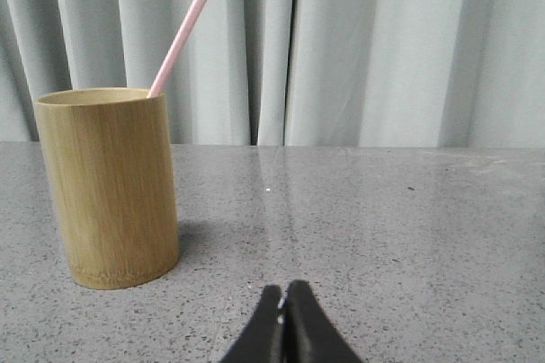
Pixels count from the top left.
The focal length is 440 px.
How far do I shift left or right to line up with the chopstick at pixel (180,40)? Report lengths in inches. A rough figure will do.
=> Should be 3 inches to the left.
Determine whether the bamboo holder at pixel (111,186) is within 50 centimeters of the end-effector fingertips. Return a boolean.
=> true
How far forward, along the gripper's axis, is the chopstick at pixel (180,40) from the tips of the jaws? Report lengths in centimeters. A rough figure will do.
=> The chopstick at pixel (180,40) is 22 centimeters ahead.
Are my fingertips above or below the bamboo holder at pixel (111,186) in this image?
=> The fingertips appear below the bamboo holder at pixel (111,186) in the image.
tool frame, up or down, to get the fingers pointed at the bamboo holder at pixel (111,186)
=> It's down.
